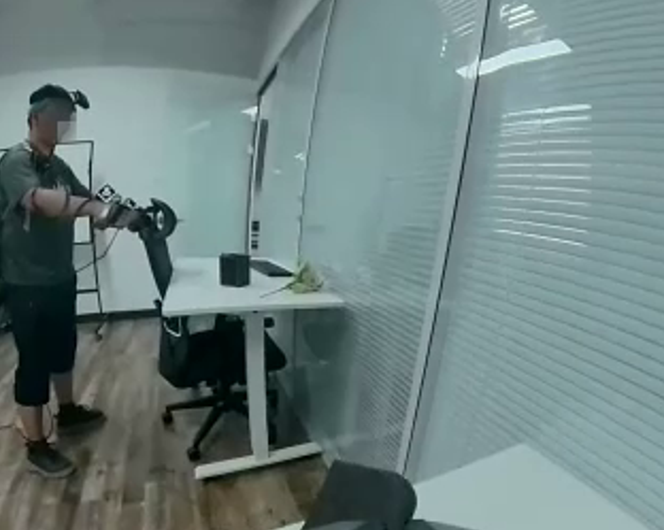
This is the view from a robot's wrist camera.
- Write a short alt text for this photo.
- Person holding a device in an office
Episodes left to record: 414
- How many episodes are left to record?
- There are 414 episodes left to record.
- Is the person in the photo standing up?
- Yes, they are standing.
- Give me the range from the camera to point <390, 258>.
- Roughly 100.0 cm.
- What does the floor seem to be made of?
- Wood or wood-look planks
